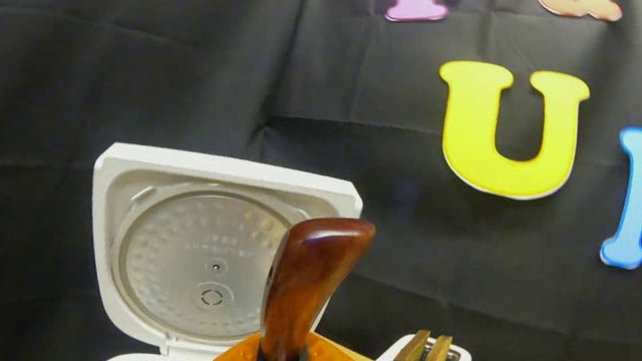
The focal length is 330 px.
(1) Compute the depth of the surface at (345, 241) in camera coordinates. Report lengths in cm. Reply in plain English.
Solution: Its depth is about 9.1 cm.
(2) Work out which of the surface at (239, 305) and the surface at (301, 71) is closer to the camera. Reply in plain English.
Solution: The surface at (239, 305), it seems.
(3) What is the true 3D distance from the surface at (108, 131) to the surface at (27, 256)? Report lengths in cm. Reply in plain English.
Solution: That's roughly 46.9 cm.
(4) What distance is there between the surface at (239, 305) and the surface at (345, 241)? Report lengths in cm. Reply in plain English.
Solution: ~24.6 cm
